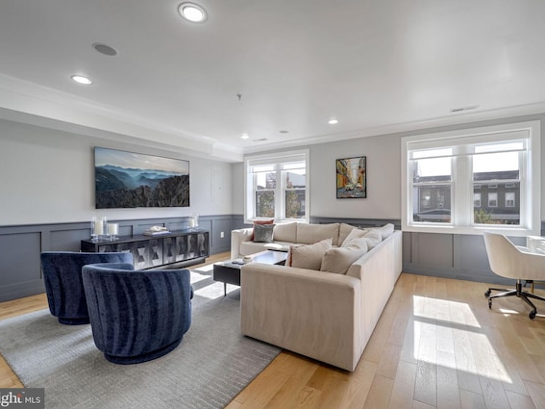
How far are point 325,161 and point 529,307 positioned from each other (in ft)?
12.1

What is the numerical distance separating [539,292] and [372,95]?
11.6ft

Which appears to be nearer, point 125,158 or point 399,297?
point 399,297

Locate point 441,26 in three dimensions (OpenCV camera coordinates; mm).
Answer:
(1278, -1339, 1811)

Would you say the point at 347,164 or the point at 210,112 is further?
the point at 347,164

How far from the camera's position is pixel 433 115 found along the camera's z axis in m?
3.70

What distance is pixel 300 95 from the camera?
3083 mm

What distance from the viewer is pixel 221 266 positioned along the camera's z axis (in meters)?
3.17

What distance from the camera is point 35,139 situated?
3588 mm

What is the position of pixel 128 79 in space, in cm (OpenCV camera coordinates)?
(-153, -133, 276)

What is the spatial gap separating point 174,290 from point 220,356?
65 centimetres

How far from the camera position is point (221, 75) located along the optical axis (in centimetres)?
263

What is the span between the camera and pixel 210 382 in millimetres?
1749

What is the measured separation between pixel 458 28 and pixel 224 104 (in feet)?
8.49

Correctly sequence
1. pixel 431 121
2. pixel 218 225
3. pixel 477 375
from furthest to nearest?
pixel 218 225 → pixel 431 121 → pixel 477 375

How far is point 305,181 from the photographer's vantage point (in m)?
5.48

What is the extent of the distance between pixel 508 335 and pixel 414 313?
80cm

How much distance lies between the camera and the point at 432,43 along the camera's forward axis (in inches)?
79.3

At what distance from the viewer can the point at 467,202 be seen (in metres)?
3.84

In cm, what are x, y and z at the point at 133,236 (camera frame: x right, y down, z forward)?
(-243, 56, 453)

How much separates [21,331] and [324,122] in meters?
4.48

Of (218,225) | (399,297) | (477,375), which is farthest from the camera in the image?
(218,225)

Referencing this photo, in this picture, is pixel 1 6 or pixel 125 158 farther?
pixel 125 158
